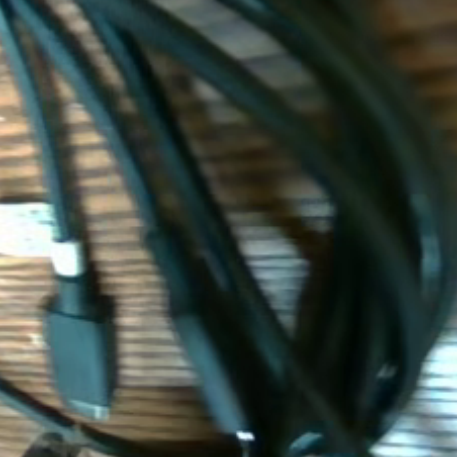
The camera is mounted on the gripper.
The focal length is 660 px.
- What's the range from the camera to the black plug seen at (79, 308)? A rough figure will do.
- 4in from the camera.
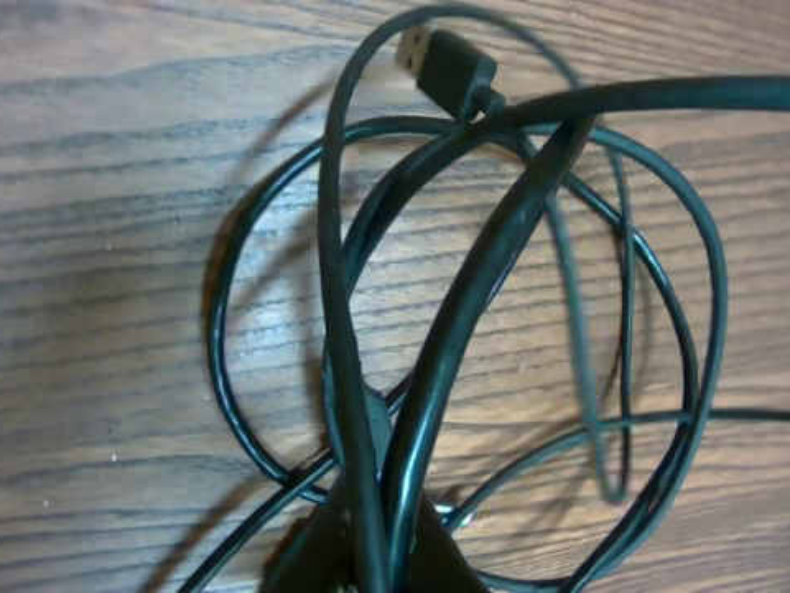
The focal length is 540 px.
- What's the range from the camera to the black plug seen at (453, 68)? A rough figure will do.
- 7in from the camera.
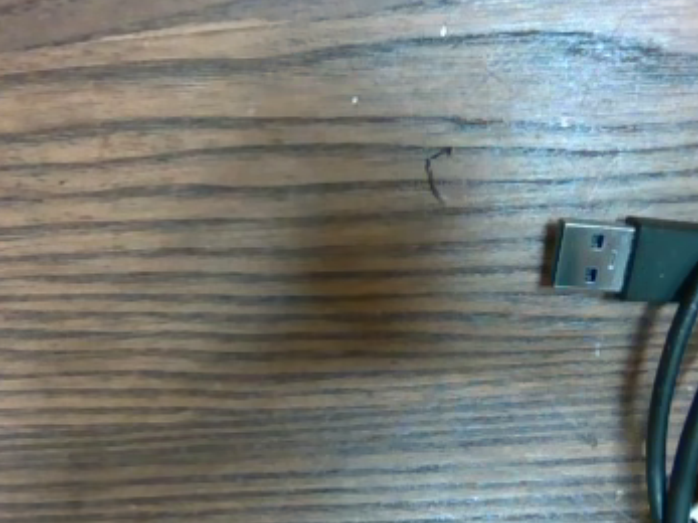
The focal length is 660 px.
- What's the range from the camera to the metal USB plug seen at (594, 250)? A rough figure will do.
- 5in from the camera.
